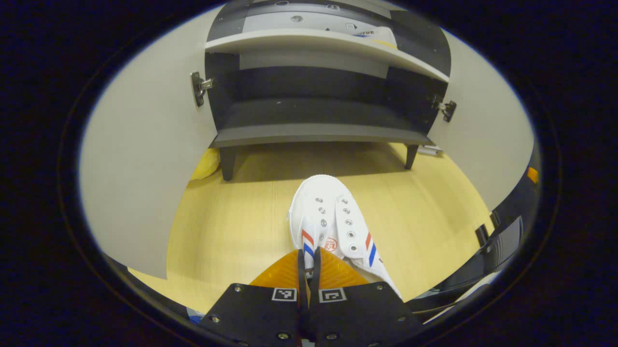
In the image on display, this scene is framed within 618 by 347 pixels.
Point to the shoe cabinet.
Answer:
(318,108)

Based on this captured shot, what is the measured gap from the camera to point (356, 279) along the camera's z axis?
0.069m

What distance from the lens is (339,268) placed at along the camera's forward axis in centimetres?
8.3

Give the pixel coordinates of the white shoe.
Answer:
[333,223]
